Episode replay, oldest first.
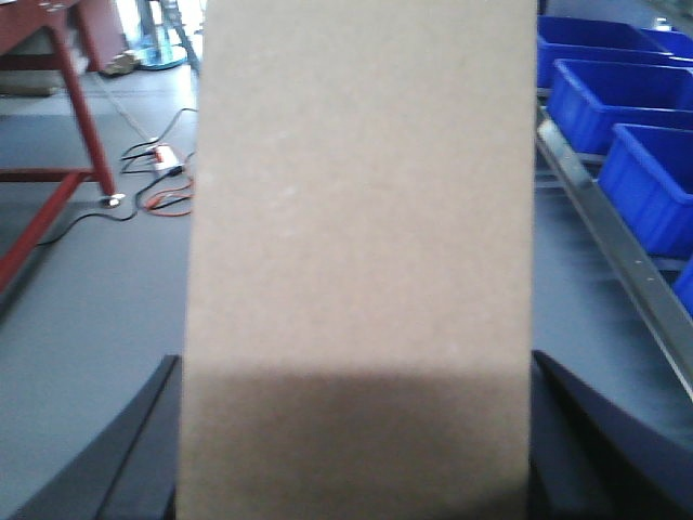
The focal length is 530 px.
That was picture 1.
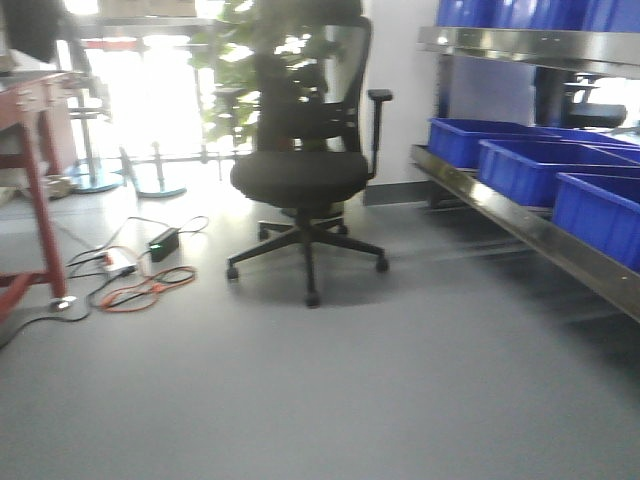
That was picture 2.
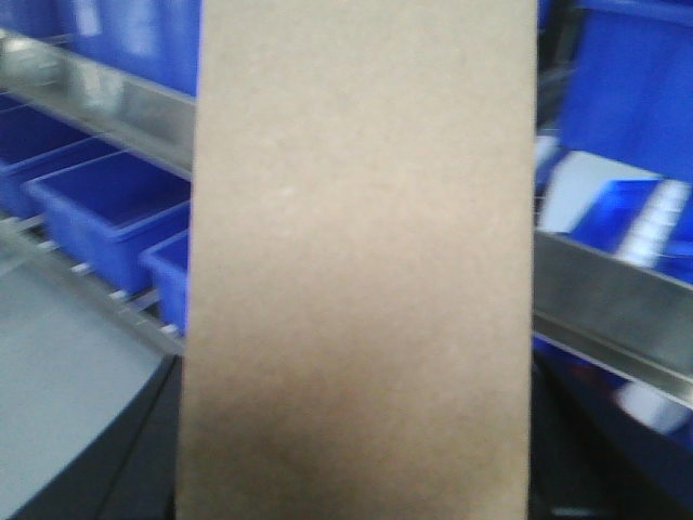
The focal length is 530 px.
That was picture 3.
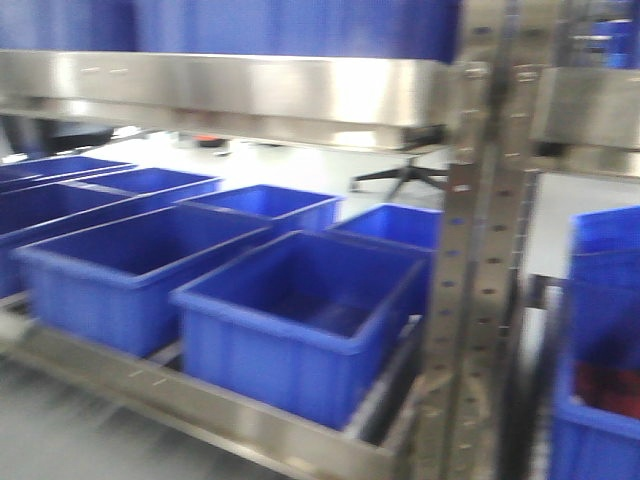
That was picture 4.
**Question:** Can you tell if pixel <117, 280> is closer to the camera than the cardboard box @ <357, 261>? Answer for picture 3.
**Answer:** no

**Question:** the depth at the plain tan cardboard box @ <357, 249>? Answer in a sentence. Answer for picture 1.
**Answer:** The plain tan cardboard box @ <357, 249> sits about 77 millimetres away.

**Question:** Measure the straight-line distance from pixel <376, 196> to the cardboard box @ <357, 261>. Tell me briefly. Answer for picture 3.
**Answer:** ~10 millimetres

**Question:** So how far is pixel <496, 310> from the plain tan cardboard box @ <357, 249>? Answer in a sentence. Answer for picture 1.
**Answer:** It's about 22 millimetres.

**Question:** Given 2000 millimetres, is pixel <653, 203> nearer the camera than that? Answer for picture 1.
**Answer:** yes

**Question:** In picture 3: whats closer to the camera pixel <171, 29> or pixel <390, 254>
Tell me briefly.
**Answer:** pixel <390, 254>

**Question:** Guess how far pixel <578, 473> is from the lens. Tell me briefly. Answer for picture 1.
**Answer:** About 76 millimetres.

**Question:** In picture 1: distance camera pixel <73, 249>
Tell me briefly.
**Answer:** 1880 millimetres.

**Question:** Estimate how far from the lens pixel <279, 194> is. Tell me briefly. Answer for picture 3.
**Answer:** 83 millimetres from the camera.

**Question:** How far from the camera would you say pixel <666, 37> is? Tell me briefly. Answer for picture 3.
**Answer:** Somewhere near 541 millimetres.

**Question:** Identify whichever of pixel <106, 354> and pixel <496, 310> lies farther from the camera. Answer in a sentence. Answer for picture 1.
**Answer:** My answer is pixel <106, 354>.

